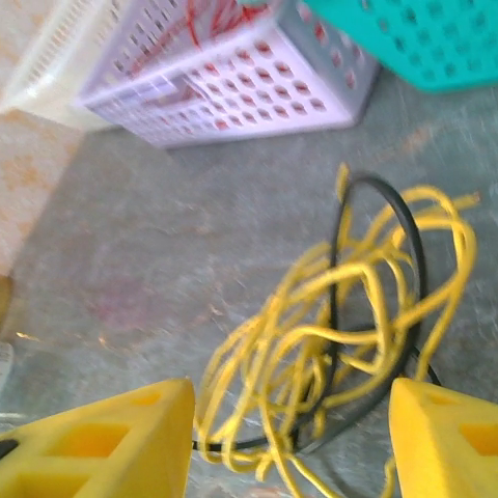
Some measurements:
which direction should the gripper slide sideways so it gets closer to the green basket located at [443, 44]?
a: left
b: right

b

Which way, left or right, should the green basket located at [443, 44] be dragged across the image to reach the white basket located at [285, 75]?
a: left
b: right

a

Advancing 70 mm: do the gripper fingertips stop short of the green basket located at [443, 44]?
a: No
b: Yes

b

